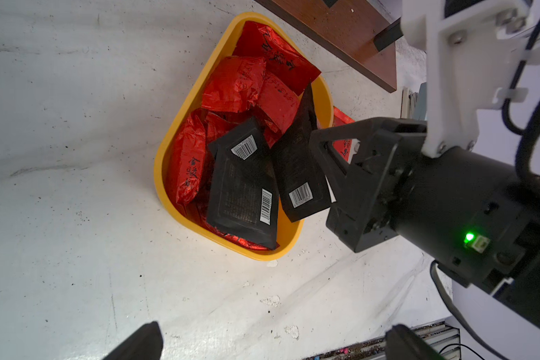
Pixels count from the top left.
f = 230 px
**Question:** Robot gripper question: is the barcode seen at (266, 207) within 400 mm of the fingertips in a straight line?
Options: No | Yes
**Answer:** Yes

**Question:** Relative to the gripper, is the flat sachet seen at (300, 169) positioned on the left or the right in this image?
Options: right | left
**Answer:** right

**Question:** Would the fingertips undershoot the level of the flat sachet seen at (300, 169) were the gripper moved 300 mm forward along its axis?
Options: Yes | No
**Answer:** No

